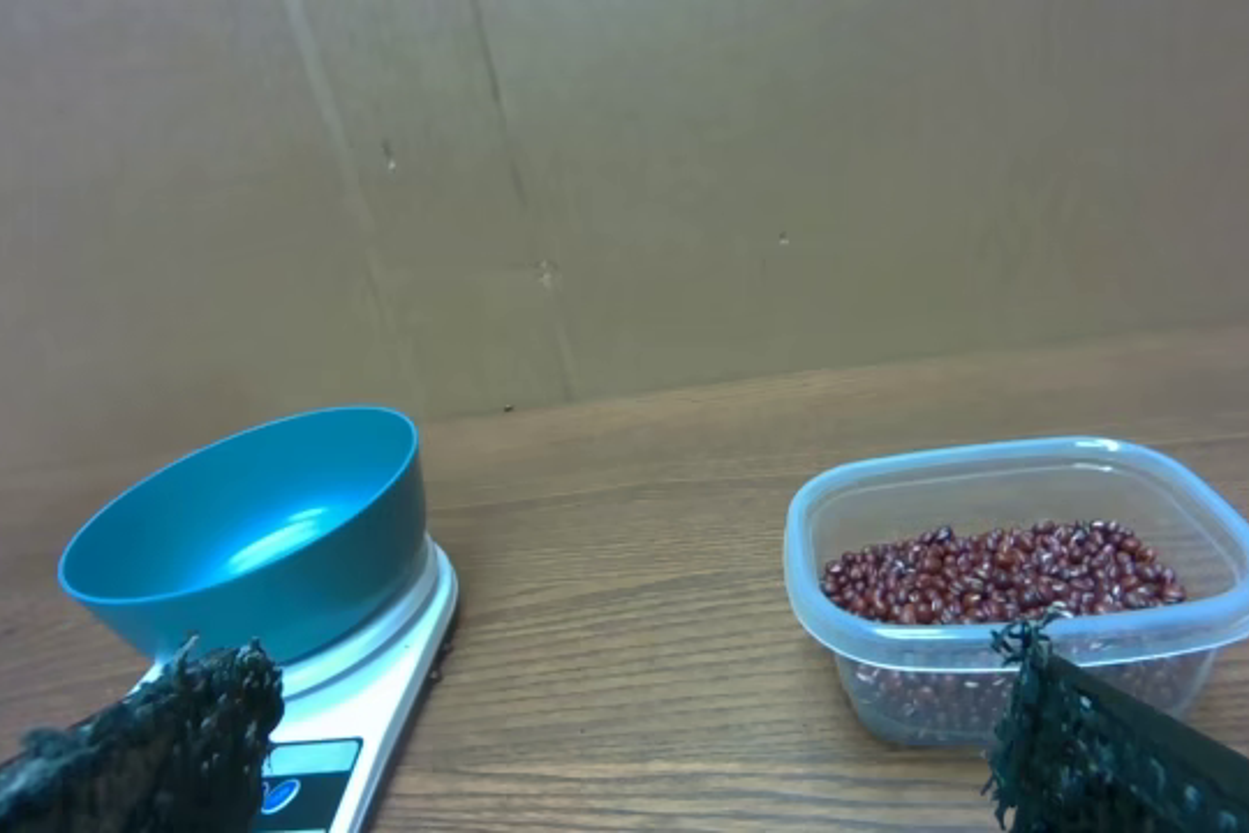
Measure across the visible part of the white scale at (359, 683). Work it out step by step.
Real span: about 5.7 cm
Edges: (295, 662), (409, 715)
Apparent span = sqrt((409 - 295)^2 + (715 - 662)^2) = 126 px
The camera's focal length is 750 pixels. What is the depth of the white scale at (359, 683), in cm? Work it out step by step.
Distance = focal length * real span / apparent span = 750 * 5.7 / 126 = 33.9 cm
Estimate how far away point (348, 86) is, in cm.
56.2
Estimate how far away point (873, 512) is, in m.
0.338
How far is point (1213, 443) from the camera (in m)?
0.423
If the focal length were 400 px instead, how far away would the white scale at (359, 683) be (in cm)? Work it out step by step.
Distance = focal length * real span / apparent span = 400 * 5.7 / 126 = 18.1 cm
